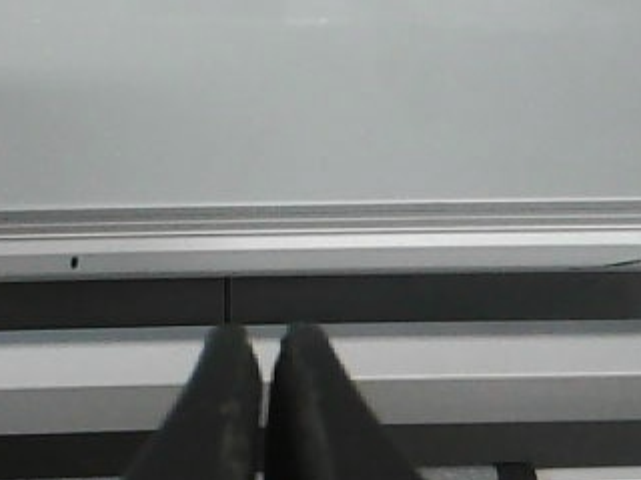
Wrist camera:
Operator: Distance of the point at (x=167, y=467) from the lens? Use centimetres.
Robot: 8.3 cm.
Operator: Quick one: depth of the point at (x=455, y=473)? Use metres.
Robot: 0.293 m.
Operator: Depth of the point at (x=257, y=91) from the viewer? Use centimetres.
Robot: 27.4 cm.
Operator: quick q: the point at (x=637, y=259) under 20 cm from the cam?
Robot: No.
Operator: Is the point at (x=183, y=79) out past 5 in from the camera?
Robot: Yes.
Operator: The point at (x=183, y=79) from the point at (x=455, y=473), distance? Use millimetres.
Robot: 135 mm.
